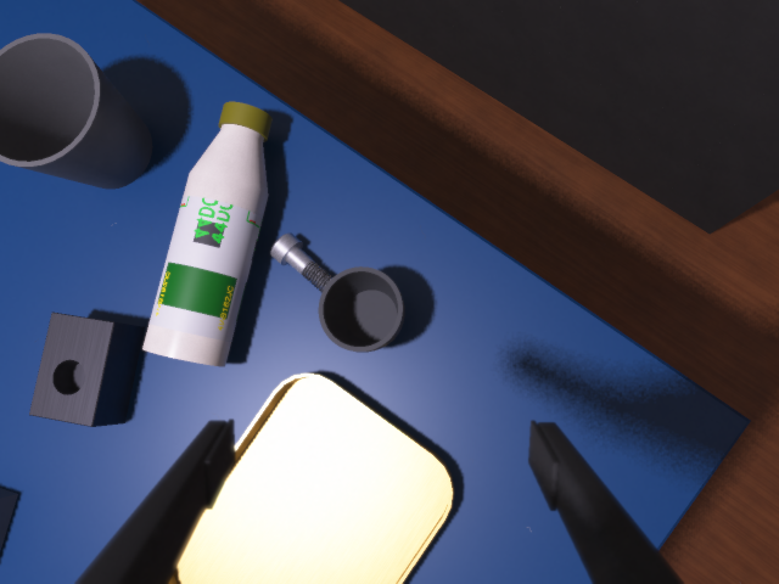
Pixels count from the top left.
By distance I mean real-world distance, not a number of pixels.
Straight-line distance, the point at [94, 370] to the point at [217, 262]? 0.097 m
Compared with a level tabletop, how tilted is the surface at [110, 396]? 90 deg
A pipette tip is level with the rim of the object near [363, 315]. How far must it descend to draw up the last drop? 0.036 m
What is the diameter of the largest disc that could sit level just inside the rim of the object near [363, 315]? 0.041 m
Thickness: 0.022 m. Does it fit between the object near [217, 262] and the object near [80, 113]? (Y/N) Y
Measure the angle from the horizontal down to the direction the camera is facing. 79 deg
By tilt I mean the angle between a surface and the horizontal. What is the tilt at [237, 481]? 0 deg
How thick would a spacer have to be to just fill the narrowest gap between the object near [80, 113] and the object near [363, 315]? 0.151 m
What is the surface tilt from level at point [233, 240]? 50 deg
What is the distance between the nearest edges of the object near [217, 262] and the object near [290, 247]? 0.010 m
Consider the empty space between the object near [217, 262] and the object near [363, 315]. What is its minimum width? 0.053 m
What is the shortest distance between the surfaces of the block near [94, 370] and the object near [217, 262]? 0.018 m
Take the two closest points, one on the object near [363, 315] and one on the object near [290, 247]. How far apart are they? 0.009 m
